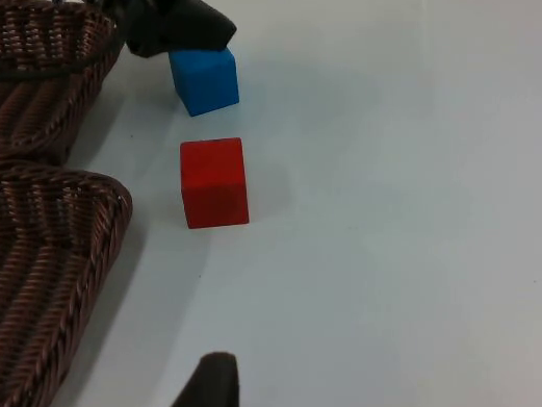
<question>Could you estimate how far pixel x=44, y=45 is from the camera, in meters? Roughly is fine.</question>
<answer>0.61m</answer>
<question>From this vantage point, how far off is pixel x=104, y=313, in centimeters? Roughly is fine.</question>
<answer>45cm</answer>
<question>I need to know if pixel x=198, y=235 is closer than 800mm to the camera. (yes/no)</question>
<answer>yes</answer>
